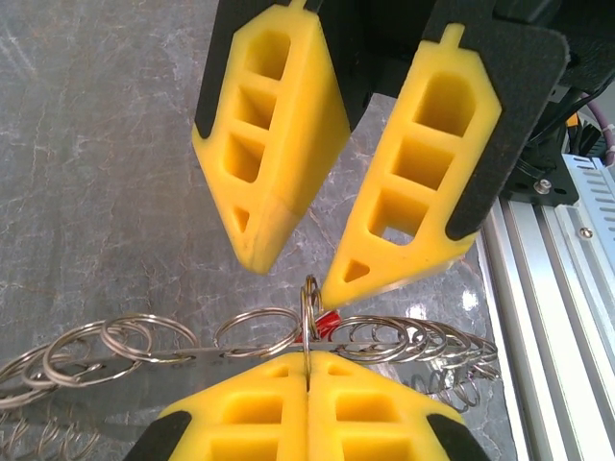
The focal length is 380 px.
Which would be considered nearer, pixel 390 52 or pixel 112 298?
pixel 390 52

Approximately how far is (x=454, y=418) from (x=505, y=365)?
22.1 cm

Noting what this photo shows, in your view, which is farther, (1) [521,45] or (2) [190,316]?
(2) [190,316]

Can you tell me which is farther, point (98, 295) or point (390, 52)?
point (98, 295)

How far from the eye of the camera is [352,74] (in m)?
0.114

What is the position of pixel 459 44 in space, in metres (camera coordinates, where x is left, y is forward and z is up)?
(-0.030, 0.072, 0.036)

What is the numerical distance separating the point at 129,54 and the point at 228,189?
380 mm

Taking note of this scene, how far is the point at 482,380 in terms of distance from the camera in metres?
0.239

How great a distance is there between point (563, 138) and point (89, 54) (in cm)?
48.8

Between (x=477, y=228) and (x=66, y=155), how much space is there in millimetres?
329

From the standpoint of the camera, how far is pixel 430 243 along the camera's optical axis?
7.7cm

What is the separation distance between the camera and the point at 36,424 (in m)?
0.199

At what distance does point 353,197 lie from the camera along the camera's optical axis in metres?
0.313

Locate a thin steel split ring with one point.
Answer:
[309, 305]

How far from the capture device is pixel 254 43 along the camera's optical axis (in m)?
0.088

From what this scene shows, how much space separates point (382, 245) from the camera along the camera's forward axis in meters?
0.081

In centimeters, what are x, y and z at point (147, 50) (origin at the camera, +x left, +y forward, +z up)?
(16.5, 39.8, 19.2)

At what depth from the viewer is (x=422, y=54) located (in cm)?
7.4
